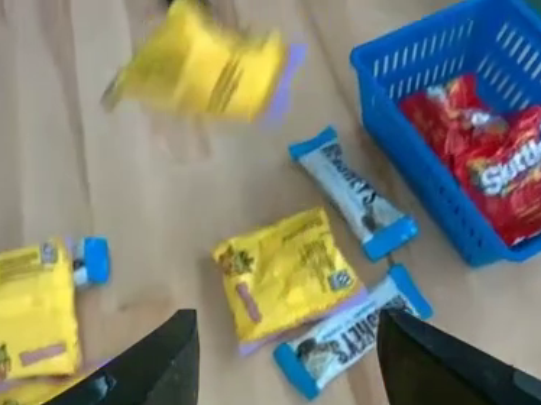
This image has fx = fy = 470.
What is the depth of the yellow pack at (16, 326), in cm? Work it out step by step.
Physical span ≈ 7.1 cm
Edges: (9, 252), (22, 377)
Span in the image = √((22 − 9)² + (377 − 252)²) = 126 px
Depth = focal length × physical span ÷ span in the image = 470 × 7.1 ÷ 126 = 26.5 cm
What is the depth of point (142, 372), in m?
0.074
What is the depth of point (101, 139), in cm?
33.4
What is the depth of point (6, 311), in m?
0.258
